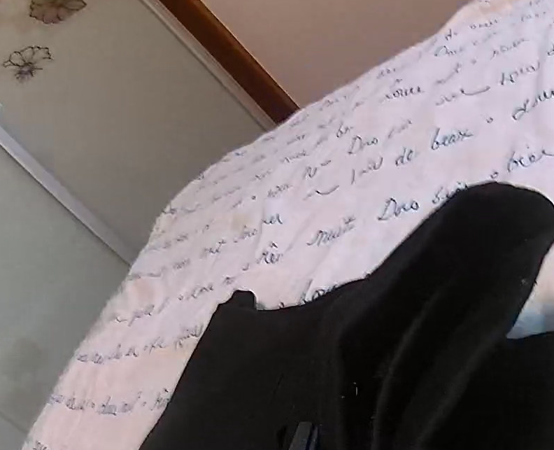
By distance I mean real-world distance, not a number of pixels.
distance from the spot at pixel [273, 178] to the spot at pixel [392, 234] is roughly 29.6 cm
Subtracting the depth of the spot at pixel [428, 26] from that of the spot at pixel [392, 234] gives -104.4 cm.
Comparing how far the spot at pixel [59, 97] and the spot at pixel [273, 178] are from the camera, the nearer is the spot at pixel [273, 178].
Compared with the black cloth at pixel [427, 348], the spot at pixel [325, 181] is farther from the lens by 35.1 cm.
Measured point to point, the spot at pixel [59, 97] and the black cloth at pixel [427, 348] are 130.6 cm apart.
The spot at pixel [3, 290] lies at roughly 97.2 cm from the camera.
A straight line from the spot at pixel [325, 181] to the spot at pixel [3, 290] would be 79.9 cm long.
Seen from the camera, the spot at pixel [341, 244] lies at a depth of 37.9 cm.
